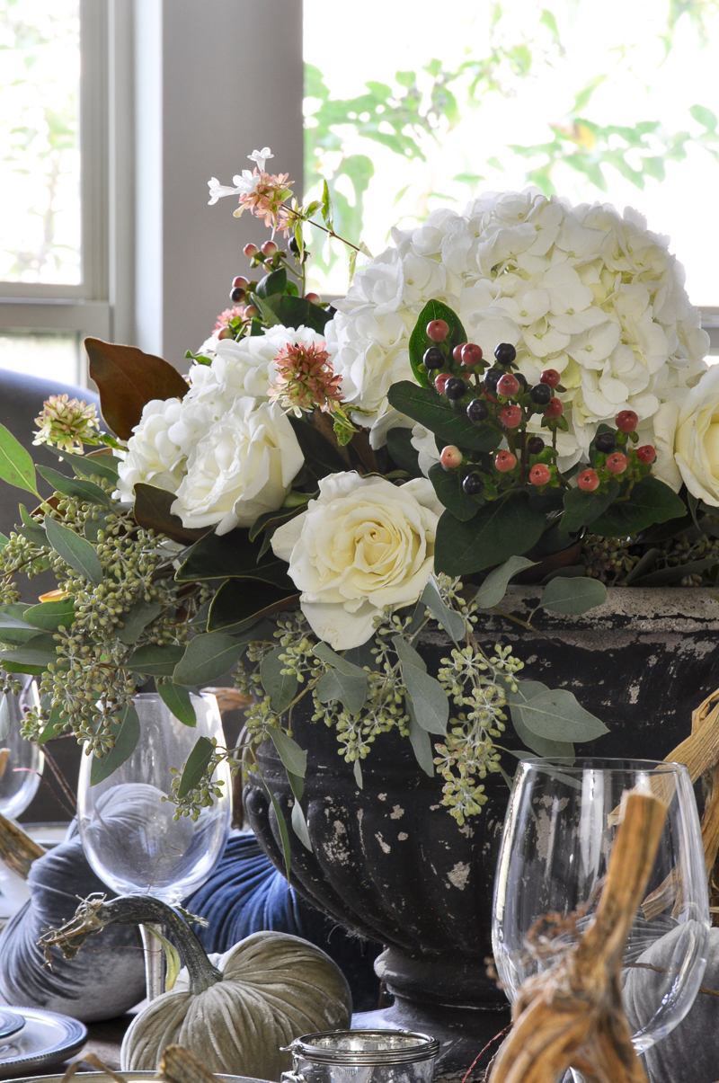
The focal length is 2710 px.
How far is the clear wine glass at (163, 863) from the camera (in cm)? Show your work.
Edges: (149, 692), (149, 999)
True size ≈ 16.7 cm
Size in pixels = 999 - 692 = 307 px
Distance = focal length · true size / size in pixels = 2710 · 16.7 / 307 = 147.4 cm
